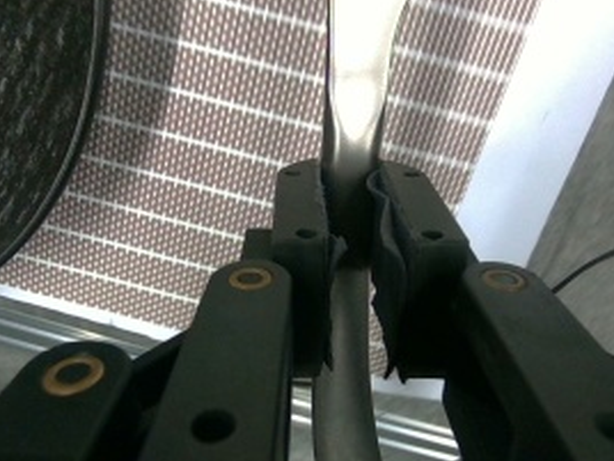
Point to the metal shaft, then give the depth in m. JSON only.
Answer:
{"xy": [353, 166], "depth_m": 0.102}

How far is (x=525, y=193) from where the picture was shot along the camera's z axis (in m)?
0.14

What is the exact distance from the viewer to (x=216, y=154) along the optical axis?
0.469 ft

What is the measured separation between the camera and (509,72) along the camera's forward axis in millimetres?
132

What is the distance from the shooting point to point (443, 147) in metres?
0.14

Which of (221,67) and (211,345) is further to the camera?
(221,67)

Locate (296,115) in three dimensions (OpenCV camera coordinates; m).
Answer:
(-0.003, -0.032, 0.138)

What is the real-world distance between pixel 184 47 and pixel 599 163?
1.183 ft

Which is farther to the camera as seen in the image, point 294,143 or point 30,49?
point 294,143

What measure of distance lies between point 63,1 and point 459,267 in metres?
0.10

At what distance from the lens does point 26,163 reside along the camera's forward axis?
12.7 centimetres

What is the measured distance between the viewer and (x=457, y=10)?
0.13 metres

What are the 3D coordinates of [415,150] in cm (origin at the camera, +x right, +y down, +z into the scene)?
(3.1, -2.3, 14.1)

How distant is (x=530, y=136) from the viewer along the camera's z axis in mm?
138

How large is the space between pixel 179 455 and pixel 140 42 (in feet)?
0.38

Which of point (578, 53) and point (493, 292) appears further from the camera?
point (578, 53)

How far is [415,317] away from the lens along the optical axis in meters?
0.08
